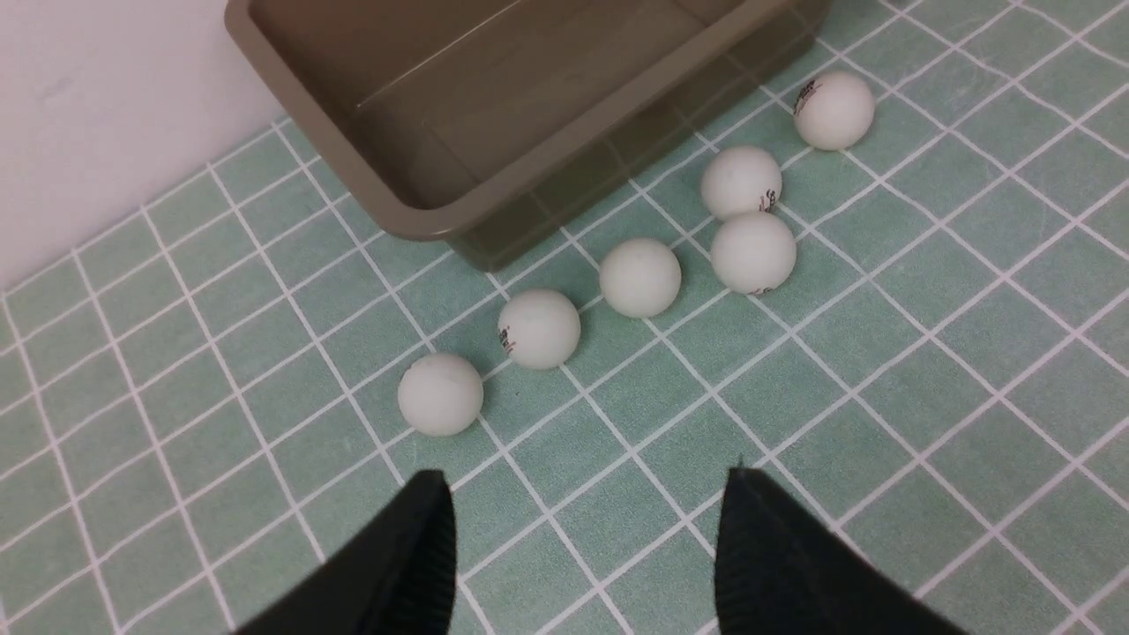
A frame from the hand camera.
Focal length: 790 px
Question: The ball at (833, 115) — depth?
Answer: 40.9 cm

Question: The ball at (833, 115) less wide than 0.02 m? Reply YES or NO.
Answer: NO

